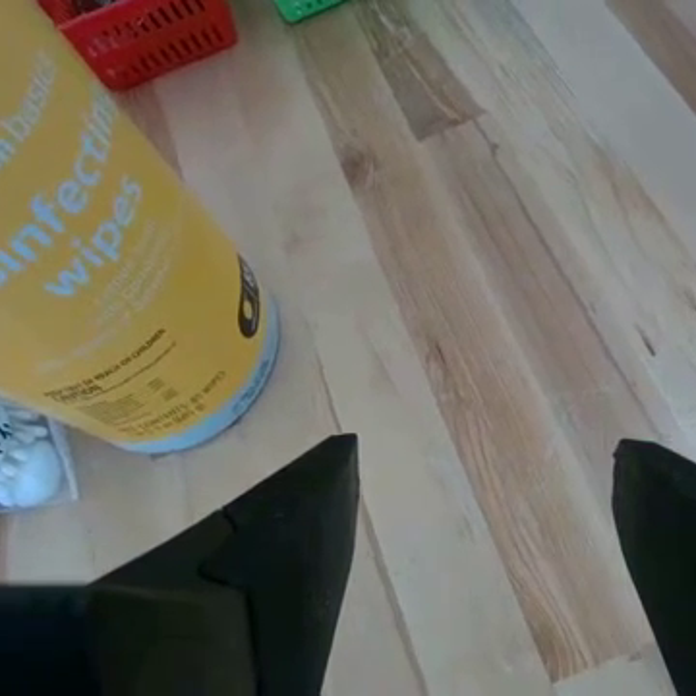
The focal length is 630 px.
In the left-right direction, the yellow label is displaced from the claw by 119 mm to the left.
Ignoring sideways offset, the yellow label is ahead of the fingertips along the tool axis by 70 mm.
